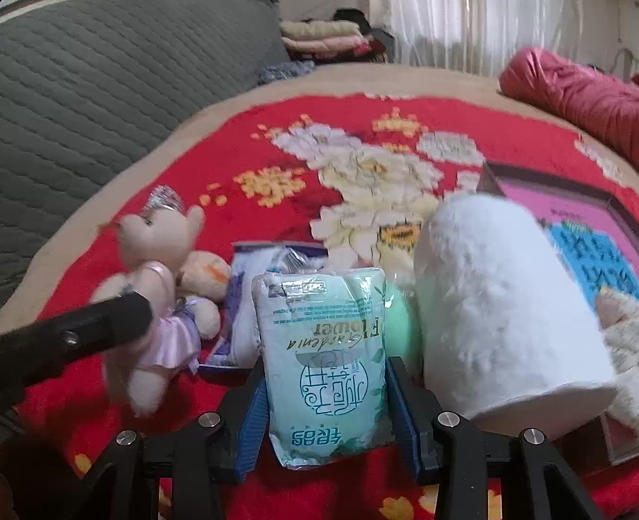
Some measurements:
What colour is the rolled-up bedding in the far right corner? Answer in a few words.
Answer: Pinkish red
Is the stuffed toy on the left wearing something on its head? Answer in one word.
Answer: Yes
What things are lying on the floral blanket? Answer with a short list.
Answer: Stuffed toys, tissue packs, a white roll, a green rounded object, an open box
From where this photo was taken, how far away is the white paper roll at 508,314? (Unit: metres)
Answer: 0.089
